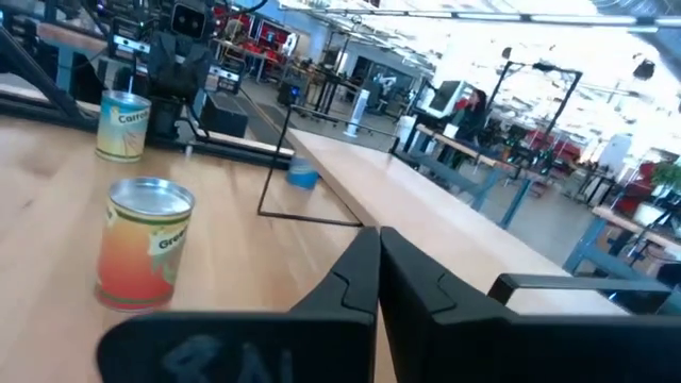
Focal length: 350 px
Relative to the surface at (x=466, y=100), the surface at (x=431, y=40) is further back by 78 cm.
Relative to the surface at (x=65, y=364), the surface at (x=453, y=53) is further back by 413 cm.
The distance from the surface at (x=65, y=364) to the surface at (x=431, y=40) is 473 cm.
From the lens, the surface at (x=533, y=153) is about 404 cm away.
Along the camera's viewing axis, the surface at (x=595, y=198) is 383 cm out.
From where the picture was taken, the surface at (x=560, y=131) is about 410 cm away.
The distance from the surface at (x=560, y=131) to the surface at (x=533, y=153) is 46 cm.
